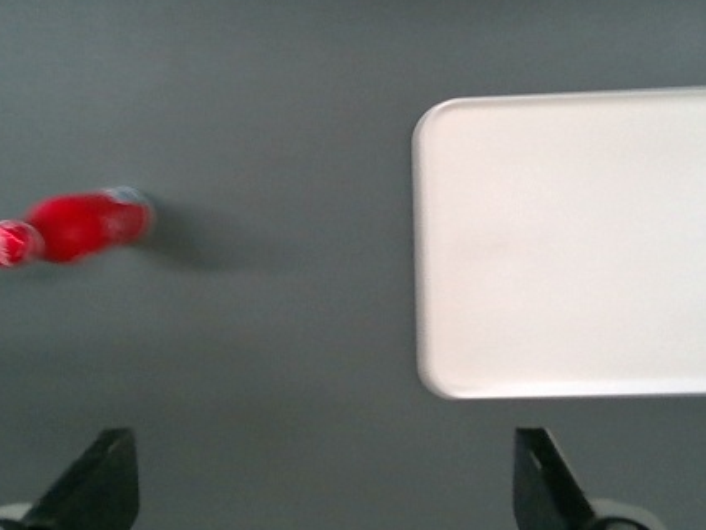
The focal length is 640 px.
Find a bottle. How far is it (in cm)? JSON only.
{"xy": [69, 227], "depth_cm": 43.3}
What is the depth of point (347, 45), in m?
0.54
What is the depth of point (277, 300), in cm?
57.2
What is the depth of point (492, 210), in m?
0.55
